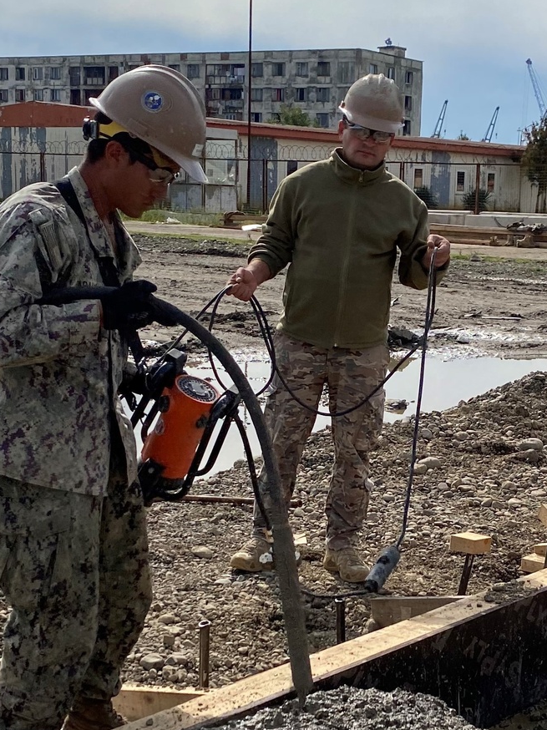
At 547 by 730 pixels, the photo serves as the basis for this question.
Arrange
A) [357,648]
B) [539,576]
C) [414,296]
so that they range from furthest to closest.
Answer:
[414,296] → [539,576] → [357,648]

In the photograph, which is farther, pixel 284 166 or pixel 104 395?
pixel 284 166

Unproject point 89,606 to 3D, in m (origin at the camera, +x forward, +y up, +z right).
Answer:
(3.01, -0.62, -0.47)

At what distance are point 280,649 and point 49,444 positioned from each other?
184 centimetres

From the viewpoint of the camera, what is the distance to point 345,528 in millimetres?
5187

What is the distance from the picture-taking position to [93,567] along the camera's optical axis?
302cm

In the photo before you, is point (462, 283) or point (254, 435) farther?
point (462, 283)

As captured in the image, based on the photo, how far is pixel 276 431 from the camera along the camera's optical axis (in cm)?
507

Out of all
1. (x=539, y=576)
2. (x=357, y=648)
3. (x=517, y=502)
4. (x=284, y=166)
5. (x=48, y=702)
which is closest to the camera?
(x=48, y=702)

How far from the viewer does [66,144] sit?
41.7 meters

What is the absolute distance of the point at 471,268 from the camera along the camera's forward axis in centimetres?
2056

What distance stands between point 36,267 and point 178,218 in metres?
30.6

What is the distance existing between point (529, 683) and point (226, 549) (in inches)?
73.9

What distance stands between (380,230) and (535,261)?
17816mm

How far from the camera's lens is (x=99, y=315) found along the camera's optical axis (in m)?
2.81

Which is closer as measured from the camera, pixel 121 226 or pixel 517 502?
pixel 121 226

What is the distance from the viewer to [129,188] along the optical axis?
3.00 meters

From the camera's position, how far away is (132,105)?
2951mm

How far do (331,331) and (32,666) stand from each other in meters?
2.37

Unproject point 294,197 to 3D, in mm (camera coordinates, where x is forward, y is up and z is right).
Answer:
(5034, 703, 87)

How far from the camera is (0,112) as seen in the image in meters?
43.2

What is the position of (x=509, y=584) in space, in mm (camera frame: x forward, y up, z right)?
(4104, -761, 817)

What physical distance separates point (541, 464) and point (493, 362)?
4127 mm
